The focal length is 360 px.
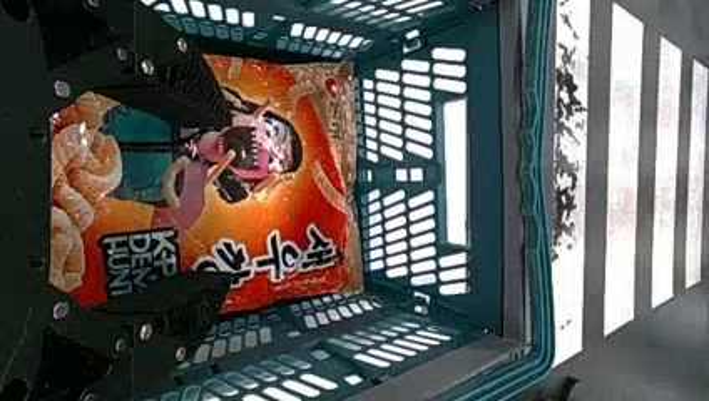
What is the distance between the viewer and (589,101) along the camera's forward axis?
7.234 feet

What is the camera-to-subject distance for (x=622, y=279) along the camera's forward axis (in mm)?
2611

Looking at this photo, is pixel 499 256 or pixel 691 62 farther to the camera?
pixel 691 62

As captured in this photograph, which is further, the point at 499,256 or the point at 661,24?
the point at 661,24

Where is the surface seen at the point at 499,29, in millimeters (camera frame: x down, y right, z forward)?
(-88, 74, 185)

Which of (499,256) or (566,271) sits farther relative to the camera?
(566,271)

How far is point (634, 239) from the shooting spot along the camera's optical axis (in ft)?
8.897

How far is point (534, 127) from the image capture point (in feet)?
0.575

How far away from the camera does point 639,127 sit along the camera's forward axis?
269.3 centimetres

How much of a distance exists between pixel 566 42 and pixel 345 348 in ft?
7.820

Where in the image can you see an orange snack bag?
[276, 218]

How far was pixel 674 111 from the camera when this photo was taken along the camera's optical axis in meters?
3.153

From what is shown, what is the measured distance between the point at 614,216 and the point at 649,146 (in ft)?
2.720

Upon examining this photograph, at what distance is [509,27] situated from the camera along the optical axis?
18.1 centimetres

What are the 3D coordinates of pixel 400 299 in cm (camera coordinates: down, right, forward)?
(7.1, 3.2, 25.4)

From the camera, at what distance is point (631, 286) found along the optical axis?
8.903 feet

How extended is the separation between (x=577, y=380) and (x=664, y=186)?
77.25 inches

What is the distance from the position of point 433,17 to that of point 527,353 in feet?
0.612
